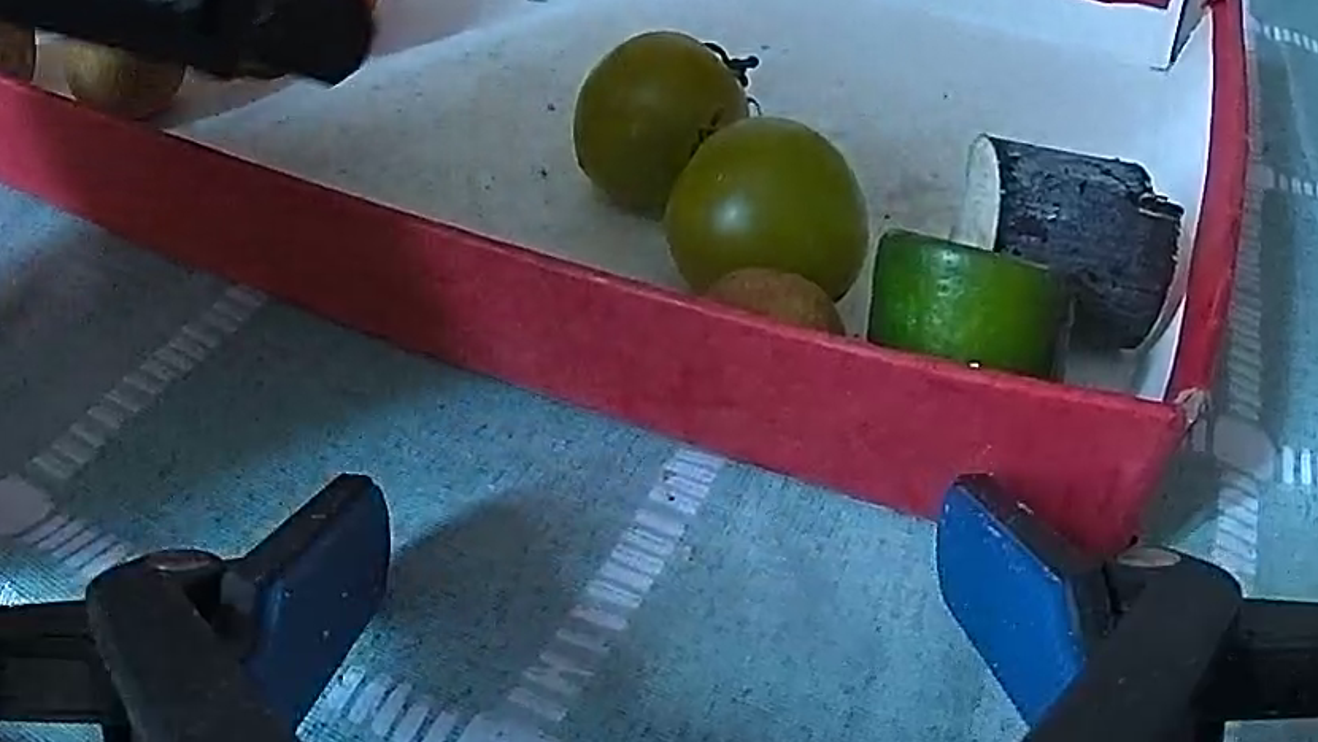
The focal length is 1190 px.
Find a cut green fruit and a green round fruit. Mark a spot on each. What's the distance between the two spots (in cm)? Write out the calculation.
Cut green fruit: pixel (945, 297), depth ~ 16.8 cm
Green round fruit: pixel (769, 191), depth ~ 20.0 cm
Gap in the image plane ~ 2.8 cm
Depth gap = 20.0 - 16.8 = 3.2 cm
Total distance = sqrt(gap in the image plane**2 + depth gap**2) = sqrt(2.8**2 + 3.2**2) = 4.3 cm
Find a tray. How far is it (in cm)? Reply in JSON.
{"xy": [354, 234], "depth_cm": 18.7}
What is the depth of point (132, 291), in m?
0.211
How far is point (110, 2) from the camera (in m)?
0.127
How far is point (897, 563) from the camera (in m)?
0.171
